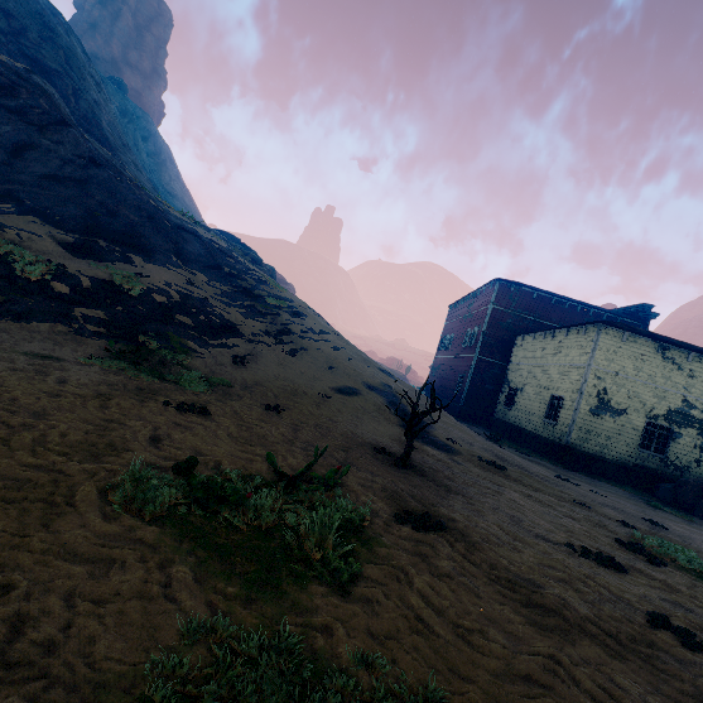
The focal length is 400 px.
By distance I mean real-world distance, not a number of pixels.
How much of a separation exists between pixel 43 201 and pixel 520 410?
26.2 m

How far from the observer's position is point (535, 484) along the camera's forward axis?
446 inches

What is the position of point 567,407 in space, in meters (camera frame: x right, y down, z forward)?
(10.73, 2.75, 19.88)

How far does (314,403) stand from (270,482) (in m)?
7.08

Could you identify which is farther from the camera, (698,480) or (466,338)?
(466,338)

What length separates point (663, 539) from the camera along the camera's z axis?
894cm

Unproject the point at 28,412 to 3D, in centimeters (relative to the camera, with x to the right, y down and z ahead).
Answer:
(-410, 77, 522)

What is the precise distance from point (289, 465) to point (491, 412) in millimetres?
26999

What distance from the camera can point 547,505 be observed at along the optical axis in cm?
913

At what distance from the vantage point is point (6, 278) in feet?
35.2

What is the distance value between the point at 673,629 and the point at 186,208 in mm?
74510

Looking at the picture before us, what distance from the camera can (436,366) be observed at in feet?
145

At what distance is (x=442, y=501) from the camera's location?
6.86 metres

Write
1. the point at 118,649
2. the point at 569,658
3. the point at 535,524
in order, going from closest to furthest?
1. the point at 118,649
2. the point at 569,658
3. the point at 535,524

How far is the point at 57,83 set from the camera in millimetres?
27433

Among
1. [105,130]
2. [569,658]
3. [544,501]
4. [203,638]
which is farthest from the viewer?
[105,130]

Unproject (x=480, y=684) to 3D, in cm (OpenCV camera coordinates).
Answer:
(88, 226, 275)

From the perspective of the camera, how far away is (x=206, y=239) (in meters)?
22.5

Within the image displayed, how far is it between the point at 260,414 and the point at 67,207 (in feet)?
45.5

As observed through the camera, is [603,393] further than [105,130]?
No

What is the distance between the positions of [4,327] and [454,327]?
36.4 meters

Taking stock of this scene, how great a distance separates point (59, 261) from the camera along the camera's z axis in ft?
41.6
